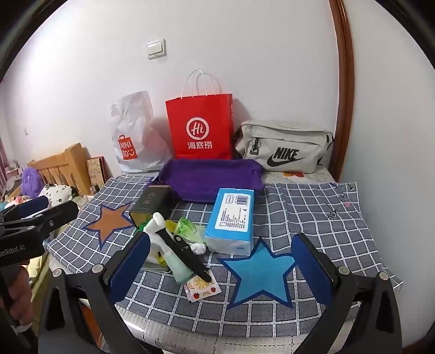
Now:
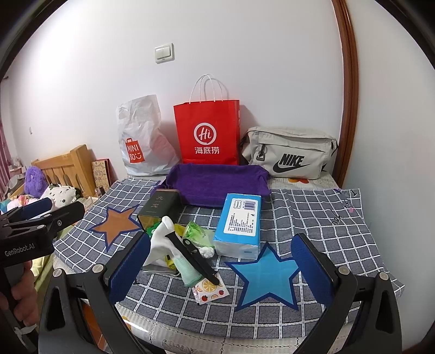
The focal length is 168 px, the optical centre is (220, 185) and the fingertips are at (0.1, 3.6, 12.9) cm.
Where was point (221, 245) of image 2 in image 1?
[213, 241]
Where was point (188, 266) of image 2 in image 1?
[179, 263]
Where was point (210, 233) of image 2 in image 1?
[202, 229]
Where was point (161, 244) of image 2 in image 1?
[151, 241]
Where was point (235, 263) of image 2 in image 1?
[227, 259]
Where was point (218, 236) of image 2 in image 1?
[209, 232]
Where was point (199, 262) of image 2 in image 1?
[190, 259]
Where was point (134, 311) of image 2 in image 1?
[126, 309]
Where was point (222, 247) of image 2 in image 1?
[214, 243]
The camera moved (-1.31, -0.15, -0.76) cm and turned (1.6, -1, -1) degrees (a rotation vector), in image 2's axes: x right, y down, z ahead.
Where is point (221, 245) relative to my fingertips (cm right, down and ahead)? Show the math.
In image 1: (213, 241)
Lens distortion: small
With the camera's turn undone = (213, 241) rotated by (-1.6, 1, 1) degrees = (215, 246)
Parallax in x = 215 - 221 = -6 px, too small to triangulate
Depth by eye ≈ 31.7 cm
Right of the camera ≈ 0.2 cm
Down from the camera ≈ 11.8 cm
From the fingertips = (right, down, depth) - fingertips = (0.2, 11.8, 31.7) - (0.1, 3.6, 12.9) = (0.1, 8.2, 18.8) cm
Between the fingers? no
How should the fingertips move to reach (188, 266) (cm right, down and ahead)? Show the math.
In image 1: (179, 263)
Lens distortion: too large to triangulate
Depth by eye ≈ 27.8 cm
Right of the camera ≈ -5.9 cm
Down from the camera ≈ 14.9 cm
From the fingertips = (right, down, depth) - fingertips = (-5.9, 14.9, 27.8) - (0.1, 3.6, 12.9) = (-6.0, 11.3, 14.9) cm
Between the fingers? no
